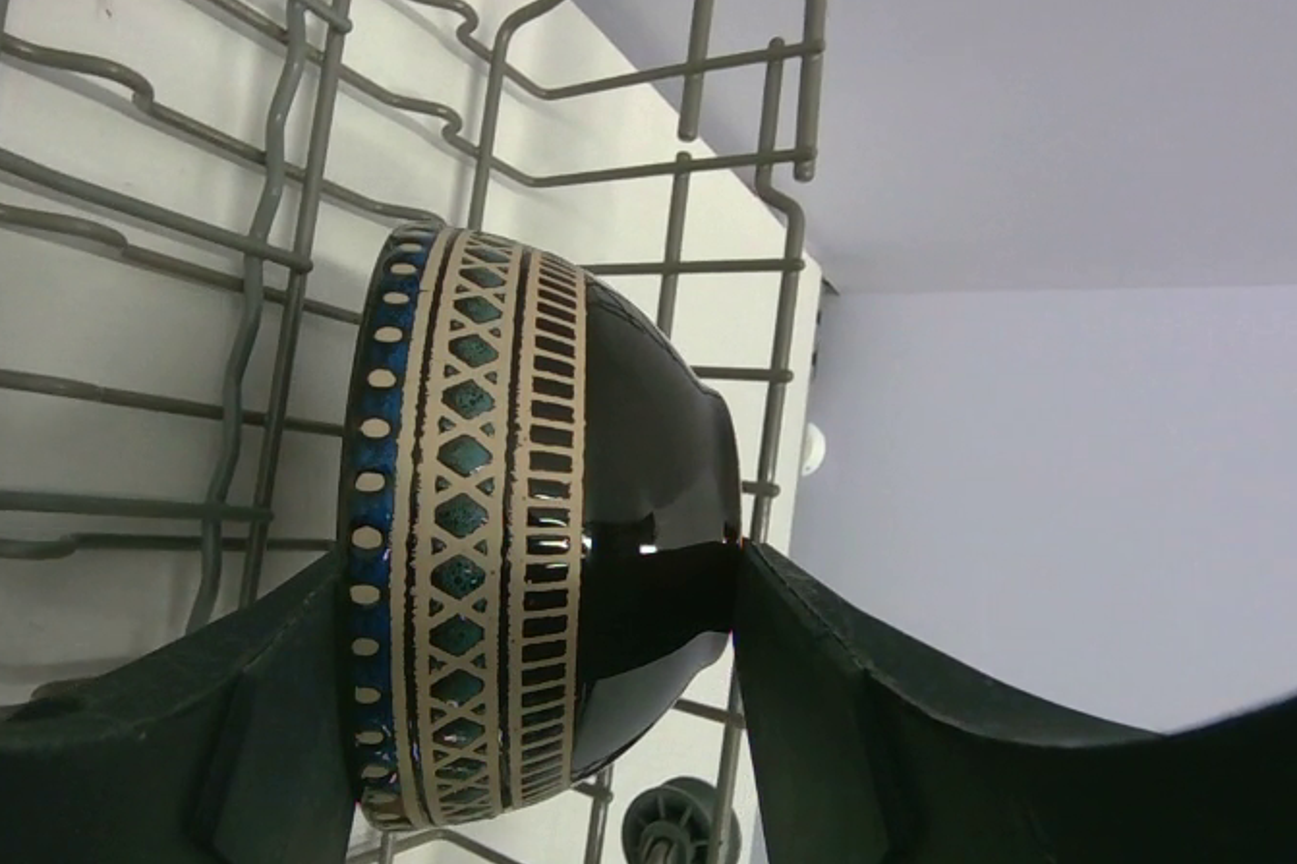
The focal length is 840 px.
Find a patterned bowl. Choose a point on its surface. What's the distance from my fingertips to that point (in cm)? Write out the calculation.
Where the fingertips would meet: pixel (554, 536), depth ≈ 14.9 cm
Patterned bowl: pixel (540, 540), depth ≈ 11.0 cm
Forward = object depth - fingertip depth = 11.0 - 14.9 = -3.9 cm
Right of the fingertips ≈ -0.1 cm
Down from the fingertips ≈ -0.4 cm
Total distance = √(forward² + right² + down²) = √((-3.9)² + (-0.1)² + (-0.4)²) = 3.9 cm
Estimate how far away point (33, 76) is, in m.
0.150
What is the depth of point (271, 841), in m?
0.080
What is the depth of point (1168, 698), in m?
0.469
